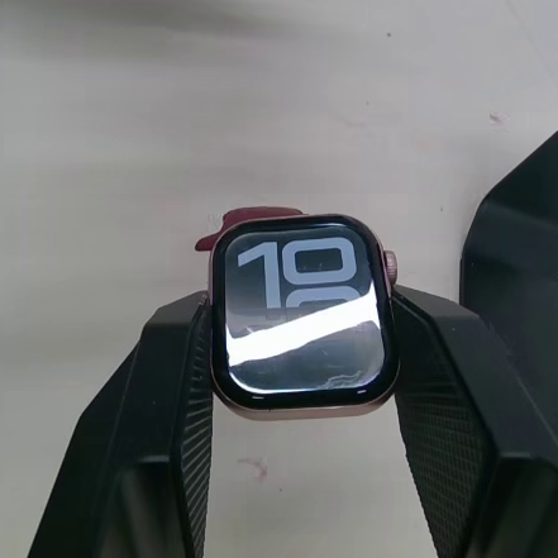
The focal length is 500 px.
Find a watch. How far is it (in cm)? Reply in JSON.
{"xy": [304, 330], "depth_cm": 8.8}
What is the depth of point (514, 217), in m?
0.24
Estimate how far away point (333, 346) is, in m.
0.09
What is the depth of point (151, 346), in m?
0.08
